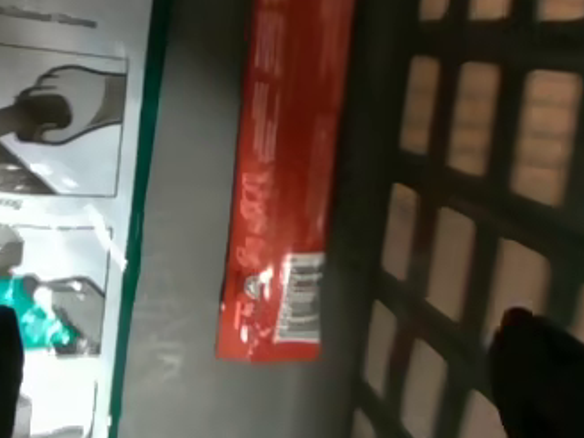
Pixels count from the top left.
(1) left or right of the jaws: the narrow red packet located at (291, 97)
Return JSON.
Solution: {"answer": "right"}
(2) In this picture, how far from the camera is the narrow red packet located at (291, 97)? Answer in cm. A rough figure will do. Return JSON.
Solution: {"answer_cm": 17}
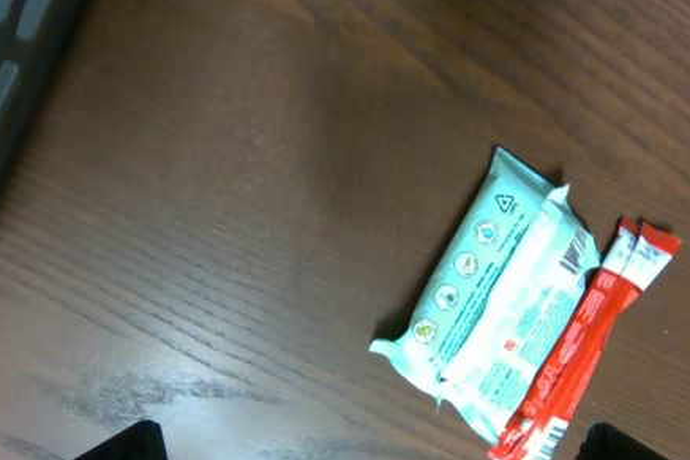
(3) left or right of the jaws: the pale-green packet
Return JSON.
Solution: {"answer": "right"}
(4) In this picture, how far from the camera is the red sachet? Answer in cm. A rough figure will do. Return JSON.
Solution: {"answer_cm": 27}
